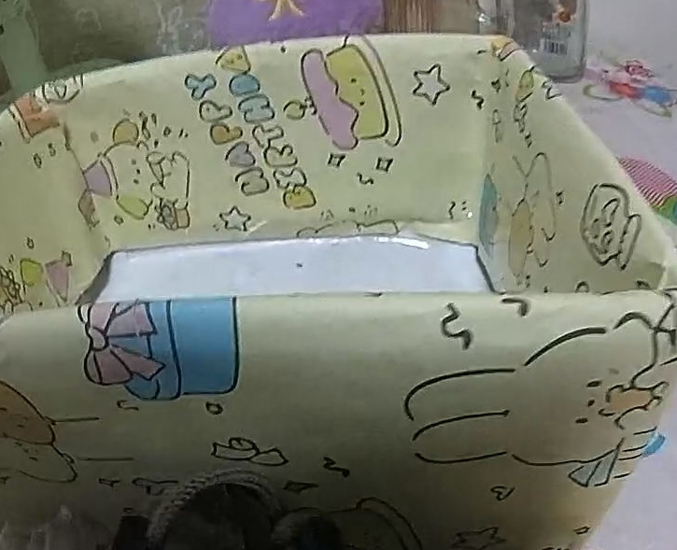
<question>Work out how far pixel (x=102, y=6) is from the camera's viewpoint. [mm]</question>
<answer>About 525mm</answer>
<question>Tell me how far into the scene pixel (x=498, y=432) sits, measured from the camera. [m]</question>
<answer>About 0.10m</answer>
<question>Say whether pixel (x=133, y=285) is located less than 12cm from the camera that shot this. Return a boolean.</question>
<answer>False</answer>
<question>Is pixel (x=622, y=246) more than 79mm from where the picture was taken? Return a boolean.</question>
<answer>True</answer>
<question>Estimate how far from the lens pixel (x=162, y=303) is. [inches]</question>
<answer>About 3in</answer>
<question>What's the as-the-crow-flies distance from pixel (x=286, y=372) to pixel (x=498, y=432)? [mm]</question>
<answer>About 41mm</answer>
